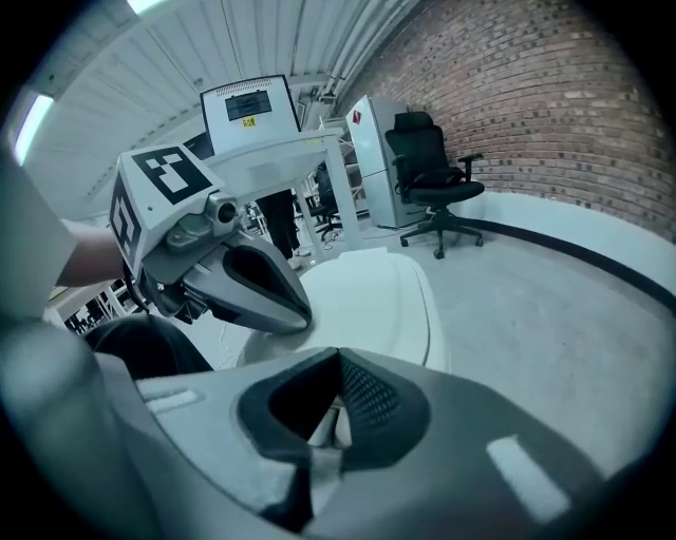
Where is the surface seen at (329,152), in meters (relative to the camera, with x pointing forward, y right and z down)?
(0.475, -0.040, -0.402)

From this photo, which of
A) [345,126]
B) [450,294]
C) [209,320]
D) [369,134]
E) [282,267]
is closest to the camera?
[282,267]

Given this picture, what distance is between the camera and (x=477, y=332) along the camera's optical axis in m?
0.467

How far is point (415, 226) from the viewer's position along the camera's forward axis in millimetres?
1736

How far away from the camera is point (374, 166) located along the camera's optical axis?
1.572 metres

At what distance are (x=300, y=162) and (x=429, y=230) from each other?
108.6 cm

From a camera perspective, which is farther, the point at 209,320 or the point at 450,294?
the point at 209,320

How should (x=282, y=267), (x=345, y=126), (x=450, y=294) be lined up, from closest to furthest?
(x=282, y=267)
(x=450, y=294)
(x=345, y=126)

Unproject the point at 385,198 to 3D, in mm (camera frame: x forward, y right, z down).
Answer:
(1681, 503, -794)

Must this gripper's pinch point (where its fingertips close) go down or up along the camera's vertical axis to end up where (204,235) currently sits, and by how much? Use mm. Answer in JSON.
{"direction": "up", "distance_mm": 79}

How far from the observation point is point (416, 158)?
3.520ft

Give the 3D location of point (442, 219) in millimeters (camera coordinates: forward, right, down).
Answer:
(1077, 782, -377)

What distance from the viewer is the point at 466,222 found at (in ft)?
4.368

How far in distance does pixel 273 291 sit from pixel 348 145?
323.3 centimetres

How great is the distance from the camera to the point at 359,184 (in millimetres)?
3061

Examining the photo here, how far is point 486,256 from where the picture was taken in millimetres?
836

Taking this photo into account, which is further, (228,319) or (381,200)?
(381,200)

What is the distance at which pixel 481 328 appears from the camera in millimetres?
474

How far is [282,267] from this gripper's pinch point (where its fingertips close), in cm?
8.9

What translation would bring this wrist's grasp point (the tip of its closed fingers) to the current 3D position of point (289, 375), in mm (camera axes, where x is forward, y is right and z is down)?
(-37, -19, 1)

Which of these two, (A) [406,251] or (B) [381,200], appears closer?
(A) [406,251]

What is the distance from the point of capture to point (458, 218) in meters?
1.400

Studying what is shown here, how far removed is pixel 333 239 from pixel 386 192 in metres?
0.882

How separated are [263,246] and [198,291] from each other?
77 mm

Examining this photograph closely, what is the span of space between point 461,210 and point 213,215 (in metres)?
1.916

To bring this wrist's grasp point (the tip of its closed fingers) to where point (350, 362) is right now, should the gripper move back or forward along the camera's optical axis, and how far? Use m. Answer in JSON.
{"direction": "back", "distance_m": 0.019}

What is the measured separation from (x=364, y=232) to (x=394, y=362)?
2005 mm
